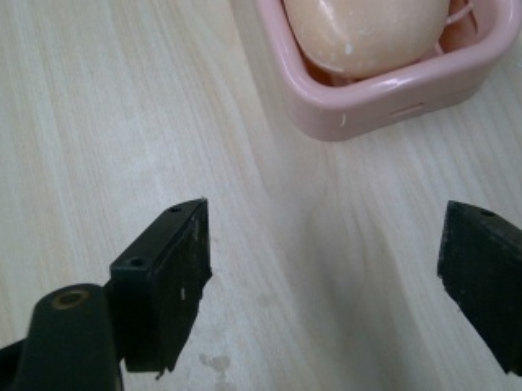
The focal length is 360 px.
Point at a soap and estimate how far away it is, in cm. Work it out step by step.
Location: (364, 28)
Edge pixels: (297, 39), (437, 39)
Size in the image = 437 - 297 = 140 px
Physical size ≈ 4.7 cm
Depth = focal length · physical size / size in the image = 360 · 4.7 / 140 = 12.1 cm
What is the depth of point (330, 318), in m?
0.143
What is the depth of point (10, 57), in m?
0.173
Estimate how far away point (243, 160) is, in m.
0.154
